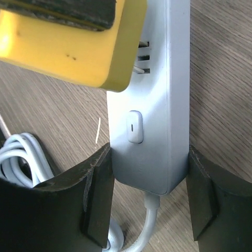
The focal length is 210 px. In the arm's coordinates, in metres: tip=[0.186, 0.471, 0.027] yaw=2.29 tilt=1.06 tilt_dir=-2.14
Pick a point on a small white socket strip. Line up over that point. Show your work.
Small white socket strip: pixel (155, 78)
Going straight down, the gripper lands at: (151, 150)
Error right in the image: about 0.024 m
Error up in the image: about 0.036 m
Image right, in the arm's axes = (cos(yaw), sin(yaw)) = (cos(2.29), sin(2.29)) = (-0.659, 0.752)
Image up, in the arm's axes = (-sin(yaw), cos(yaw)) = (-0.752, -0.659)
Move = error right * image right + error up * image up = 0.024 * (-0.659, 0.752) + 0.036 * (-0.752, -0.659) = (-0.043, -0.006) m
Target = tip + move = (0.186, 0.471) + (-0.043, -0.006) = (0.143, 0.465) m
Distance to move = sqrt((-0.043)^2 + (-0.006)^2) = 0.043 m
Lined up before moving (within 0.02 m)? 0.043 >= 0.02, so no
